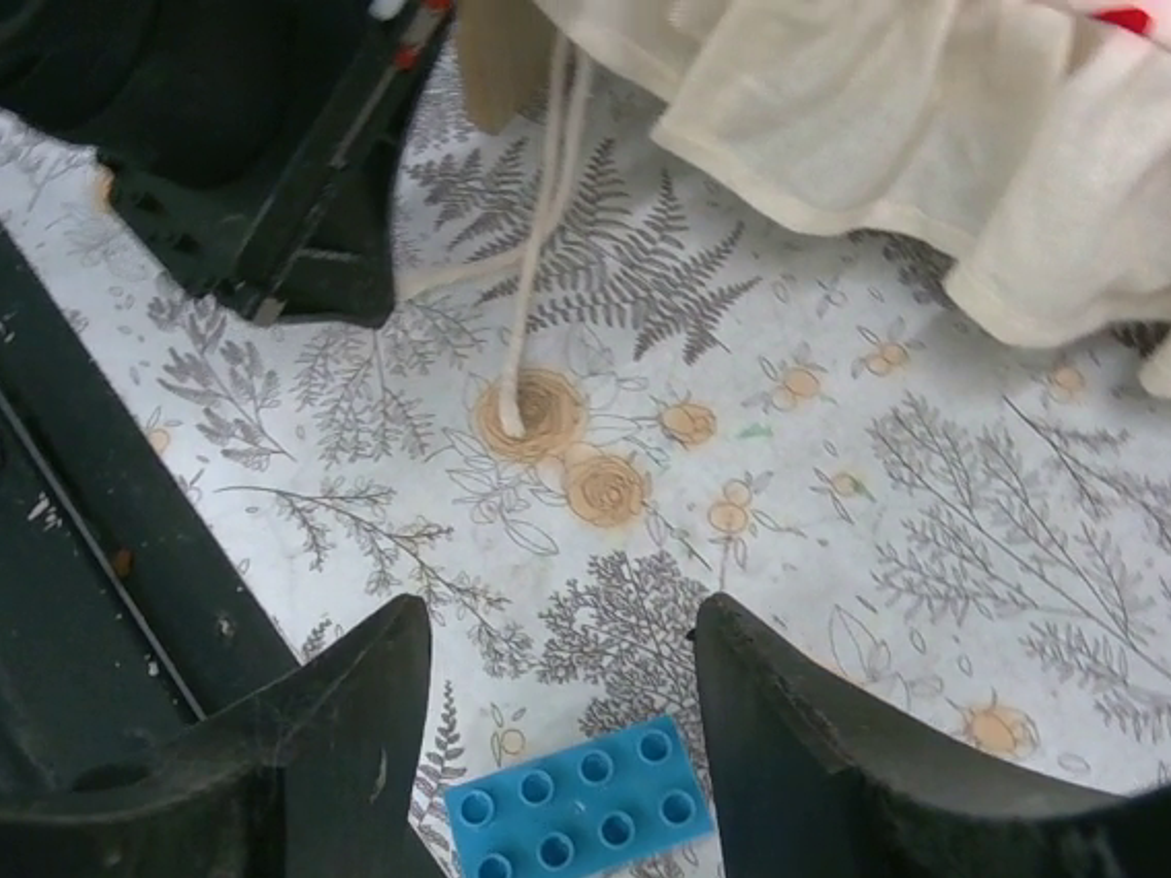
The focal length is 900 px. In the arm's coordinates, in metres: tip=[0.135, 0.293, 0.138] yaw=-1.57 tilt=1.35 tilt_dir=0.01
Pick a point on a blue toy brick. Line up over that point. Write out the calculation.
Blue toy brick: at (596, 804)
Where the gripper would land: (592, 740)
Offset right in the image: about 0.001 m
Offset up in the image: about -0.016 m
Image right, in the arm's axes = (cos(yaw), sin(yaw)) = (cos(-1.57), sin(-1.57)) = (0.001, -1.000)
Image up, in the arm's axes = (-sin(yaw), cos(yaw)) = (1.000, 0.001)
Move = offset right * image right + offset up * image up = 0.001 * (0.001, -1.000) + (-0.016) * (1.000, 0.001) = (-0.016, -0.001) m
Target = tip + move = (0.135, 0.293) + (-0.016, -0.001) = (0.119, 0.292) m
Distance to move = sqrt((-0.016)^2 + (-0.001)^2) = 0.016 m
Lined up before the move (within 0.02 m)? 0.016 < 0.02, so yes
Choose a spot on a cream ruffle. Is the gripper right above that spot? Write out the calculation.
Cream ruffle: at (978, 124)
Where the gripper would land: (592, 740)
Offset right in the image: about 0.119 m
Offset up in the image: about 0.164 m
Image right, in the arm's axes = (cos(yaw), sin(yaw)) = (cos(-1.57), sin(-1.57)) = (0.001, -1.000)
Image up, in the arm's axes = (-sin(yaw), cos(yaw)) = (1.000, 0.001)
Move = offset right * image right + offset up * image up = 0.119 * (0.001, -1.000) + 0.164 * (1.000, 0.001) = (0.164, -0.119) m
Target = tip + move = (0.135, 0.293) + (0.164, -0.119) = (0.299, 0.174) m
Distance to move = sqrt(0.164^2 + (-0.119)^2) = 0.203 m
Lined up (within 0.02 m)? 0.203 >= 0.02, so no
